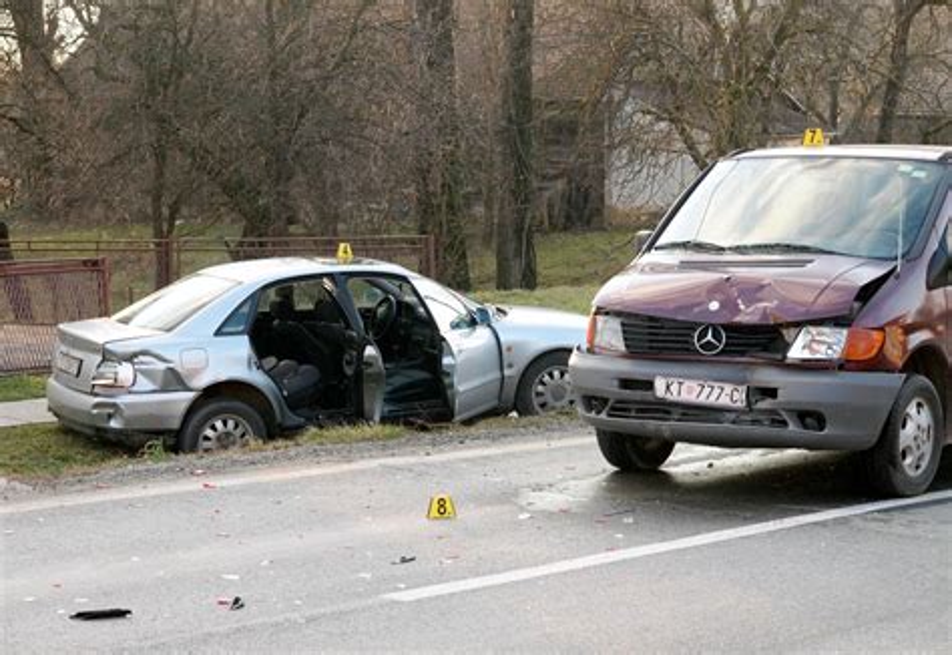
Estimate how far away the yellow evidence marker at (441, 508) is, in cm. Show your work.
Edge pixels: (426, 510), (456, 510)
Physical span across the line of sight ≈ 15.6 cm
Span in pixels = 456 - 426 = 30 px
Focal length ≈ 1370 px
Depth = focal length × physical span / span in pixels = 1370 × 15.6 / 30 = 712.4 cm
